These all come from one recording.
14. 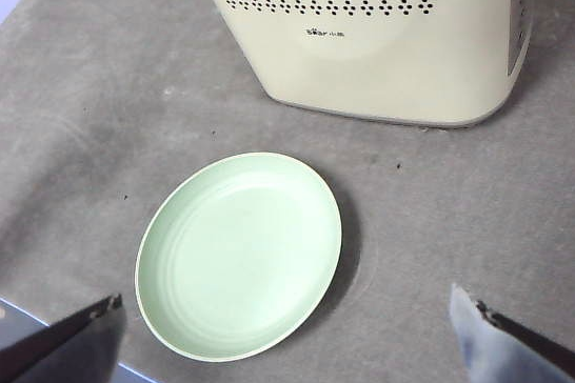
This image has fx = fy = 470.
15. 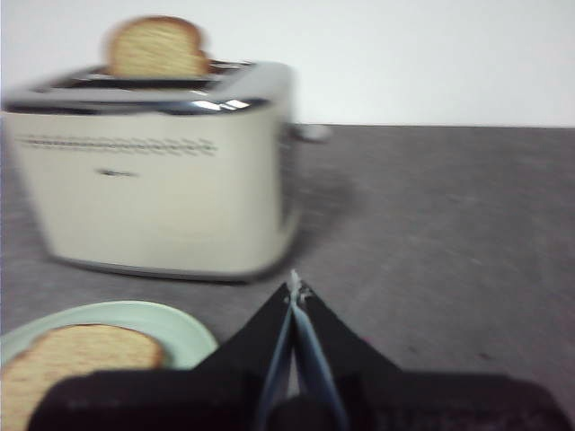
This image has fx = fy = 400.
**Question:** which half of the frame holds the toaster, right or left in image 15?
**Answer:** left

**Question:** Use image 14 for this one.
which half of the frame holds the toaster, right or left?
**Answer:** right

